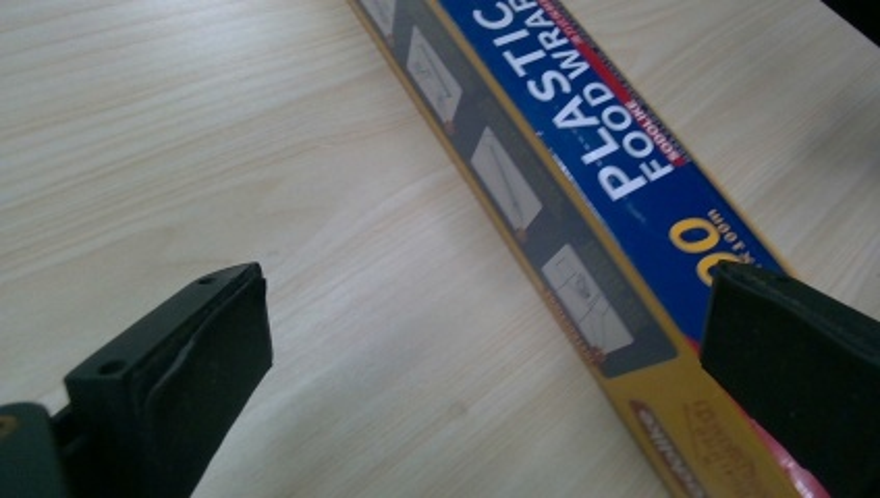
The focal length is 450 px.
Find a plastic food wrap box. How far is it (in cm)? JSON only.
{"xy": [619, 223], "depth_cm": 13.2}
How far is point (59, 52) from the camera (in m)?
0.18
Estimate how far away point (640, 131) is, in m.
0.15
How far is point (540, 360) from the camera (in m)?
0.17
